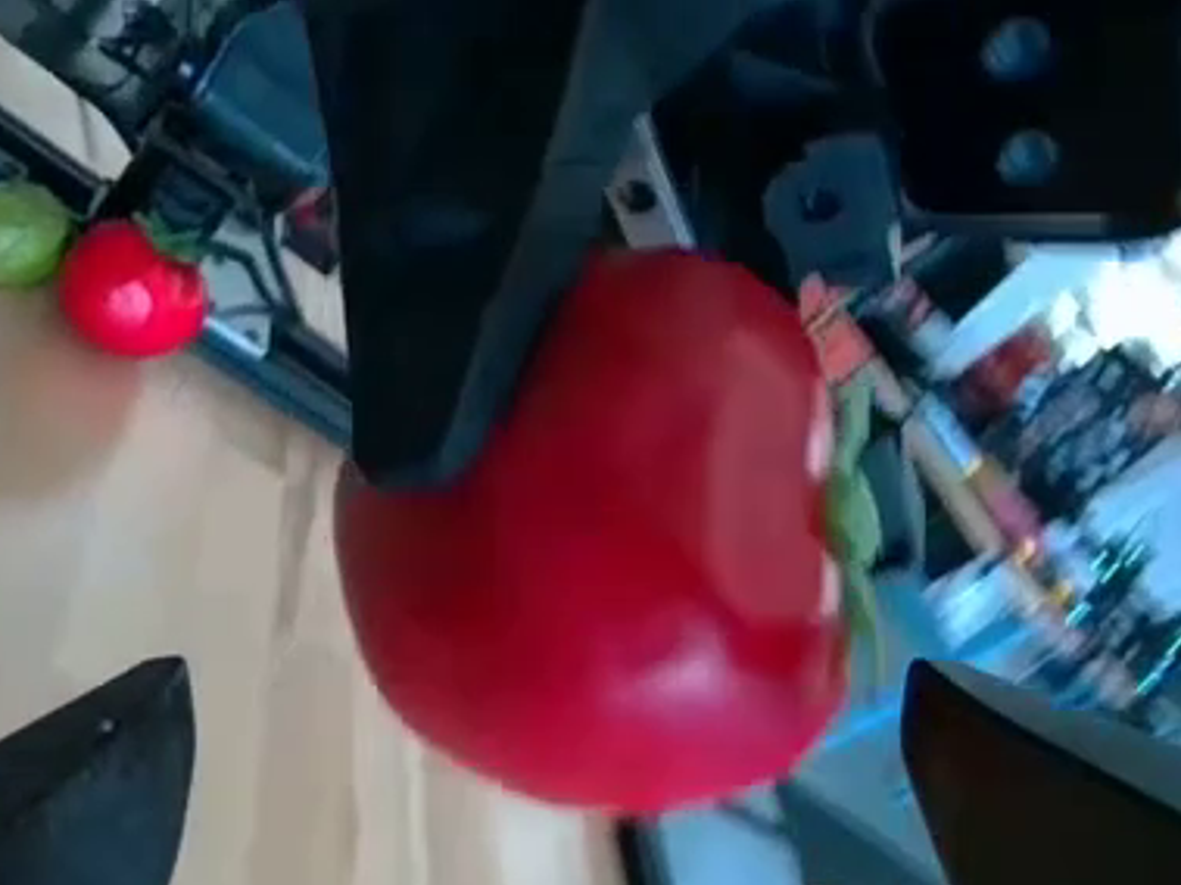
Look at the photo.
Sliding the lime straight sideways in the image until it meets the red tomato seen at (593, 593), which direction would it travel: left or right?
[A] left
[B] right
B
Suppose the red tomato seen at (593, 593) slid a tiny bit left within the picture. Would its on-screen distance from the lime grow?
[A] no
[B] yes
A
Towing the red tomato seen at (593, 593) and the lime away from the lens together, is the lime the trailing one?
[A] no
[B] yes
A
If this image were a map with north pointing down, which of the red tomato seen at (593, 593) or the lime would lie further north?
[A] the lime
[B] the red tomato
B
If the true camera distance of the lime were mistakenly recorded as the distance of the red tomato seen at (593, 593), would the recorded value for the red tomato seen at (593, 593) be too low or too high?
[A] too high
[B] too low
A
